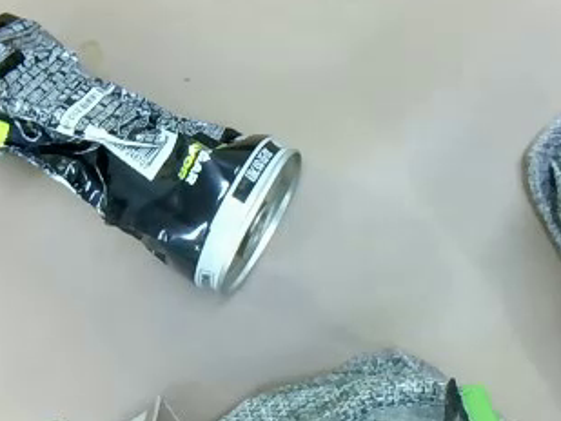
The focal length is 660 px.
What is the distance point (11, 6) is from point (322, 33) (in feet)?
0.455

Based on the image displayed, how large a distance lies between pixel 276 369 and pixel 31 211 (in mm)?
117

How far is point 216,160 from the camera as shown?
0.630ft

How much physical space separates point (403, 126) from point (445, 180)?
0.026 metres

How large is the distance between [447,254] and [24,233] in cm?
16.6

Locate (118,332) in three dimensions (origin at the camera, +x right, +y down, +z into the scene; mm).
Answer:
(-62, 47, 244)

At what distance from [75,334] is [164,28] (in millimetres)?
129

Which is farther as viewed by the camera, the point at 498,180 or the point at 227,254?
the point at 498,180

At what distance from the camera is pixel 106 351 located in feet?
0.799

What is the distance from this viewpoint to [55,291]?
0.249m

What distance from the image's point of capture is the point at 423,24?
0.252m

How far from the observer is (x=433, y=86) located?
0.814 feet

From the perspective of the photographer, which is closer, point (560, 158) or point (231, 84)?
point (560, 158)

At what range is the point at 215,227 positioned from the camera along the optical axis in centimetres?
19.1

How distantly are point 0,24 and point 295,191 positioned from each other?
0.124 metres

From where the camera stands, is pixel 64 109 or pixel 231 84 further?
pixel 231 84

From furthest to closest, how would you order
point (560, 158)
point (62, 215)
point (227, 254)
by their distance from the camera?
point (62, 215) > point (560, 158) > point (227, 254)

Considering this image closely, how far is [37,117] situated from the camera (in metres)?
0.210

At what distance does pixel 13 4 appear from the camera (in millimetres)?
270

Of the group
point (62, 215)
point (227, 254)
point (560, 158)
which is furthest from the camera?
point (62, 215)

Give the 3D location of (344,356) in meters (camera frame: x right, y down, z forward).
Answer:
(0.024, 0.053, 0.236)

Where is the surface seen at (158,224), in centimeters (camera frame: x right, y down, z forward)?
(-3.7, 0.4, 19.7)

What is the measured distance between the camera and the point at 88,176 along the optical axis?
8.31 inches
